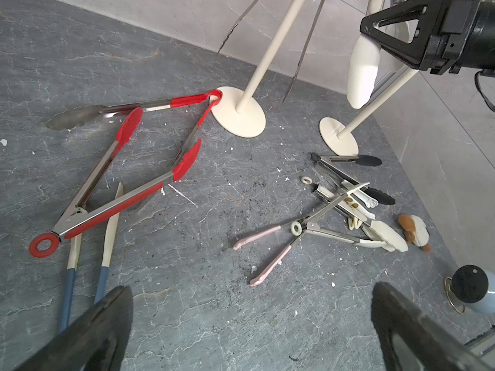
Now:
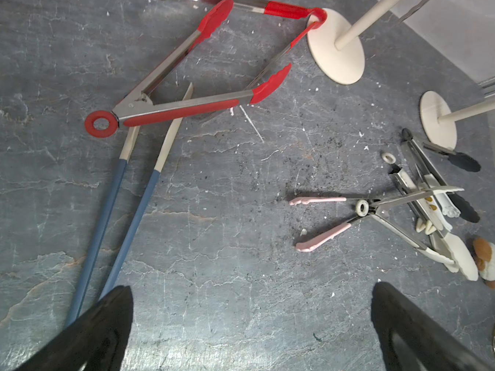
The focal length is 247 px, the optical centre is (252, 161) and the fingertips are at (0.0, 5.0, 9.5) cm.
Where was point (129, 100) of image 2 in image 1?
[66, 216]
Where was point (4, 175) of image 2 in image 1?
out of view
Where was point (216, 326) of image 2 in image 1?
out of view
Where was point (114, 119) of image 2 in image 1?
[55, 236]
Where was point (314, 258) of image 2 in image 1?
[270, 287]
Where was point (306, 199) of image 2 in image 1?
[245, 239]
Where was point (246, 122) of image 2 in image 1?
[178, 196]
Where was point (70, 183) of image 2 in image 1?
[23, 310]
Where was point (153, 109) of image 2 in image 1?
[89, 216]
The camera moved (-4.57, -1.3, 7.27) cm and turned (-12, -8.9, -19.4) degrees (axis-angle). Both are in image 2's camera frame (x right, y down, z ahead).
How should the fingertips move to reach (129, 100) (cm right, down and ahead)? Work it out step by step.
Match in image 1: (66, 216)
Lens distortion: small, but non-square pixels can throw off triangulation
Estimated depth ≈ 21.8 cm
Right of the camera ≈ -10.8 cm
Down from the camera ≈ -5.1 cm
From the fingertips = (right, down, depth) − fingertips = (-10.8, -5.1, 21.8) − (0.0, 5.0, 9.5) = (-10.8, -10.1, 12.3) cm
Between the fingers? no
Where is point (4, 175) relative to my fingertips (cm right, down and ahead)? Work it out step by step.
Match in image 1: out of view, so can't triangulate
Estimated depth ≈ 21.3 cm
Right of the camera = (x − centre x) × depth ÷ focal length = (4 − 252) × 21.3 ÷ 247 = -21.4 cm
Down from the camera = (y − centre y) × depth ÷ focal length = (175 − 161) × 21.3 ÷ 247 = 1.2 cm
From the fingertips = (right, down, depth) − fingertips = (-21.4, 1.2, 21.3) − (0.0, 5.0, 9.5) = (-21.4, -3.8, 11.8) cm
Between the fingers? no
